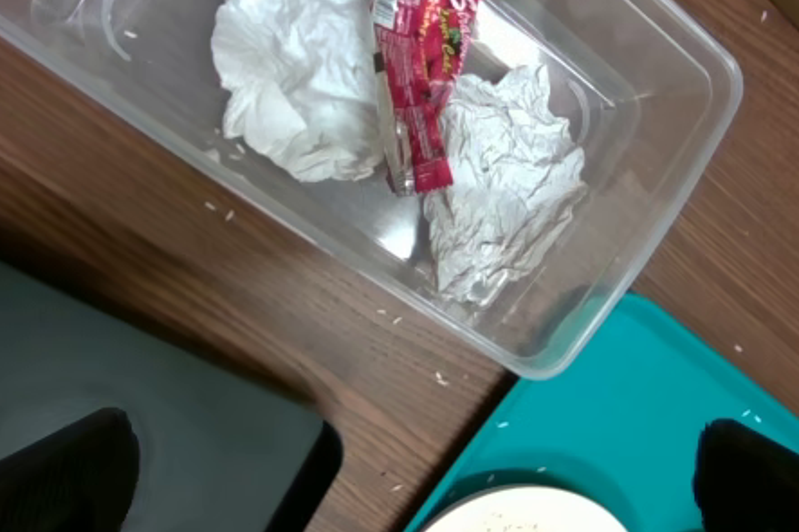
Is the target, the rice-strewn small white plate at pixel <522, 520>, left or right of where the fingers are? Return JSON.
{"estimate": "right"}
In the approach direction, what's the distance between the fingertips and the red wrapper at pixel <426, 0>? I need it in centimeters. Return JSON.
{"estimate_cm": 27.8}
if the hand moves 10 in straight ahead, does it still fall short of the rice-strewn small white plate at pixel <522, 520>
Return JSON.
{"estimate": false}
